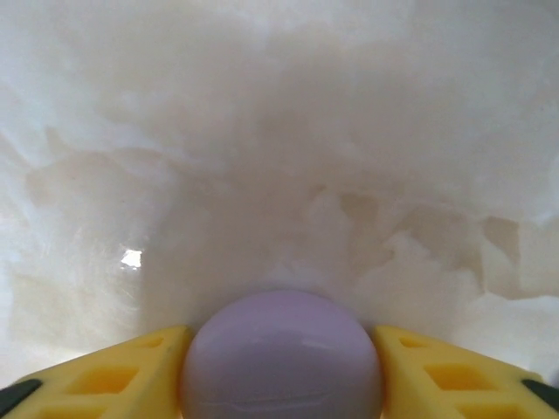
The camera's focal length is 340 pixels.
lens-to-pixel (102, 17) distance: 71 mm
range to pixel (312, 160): 80 mm
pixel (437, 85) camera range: 75 mm
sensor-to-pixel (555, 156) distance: 79 mm
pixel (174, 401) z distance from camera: 77 mm
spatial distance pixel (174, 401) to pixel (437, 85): 92 mm
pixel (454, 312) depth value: 91 mm
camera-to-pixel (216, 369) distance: 73 mm
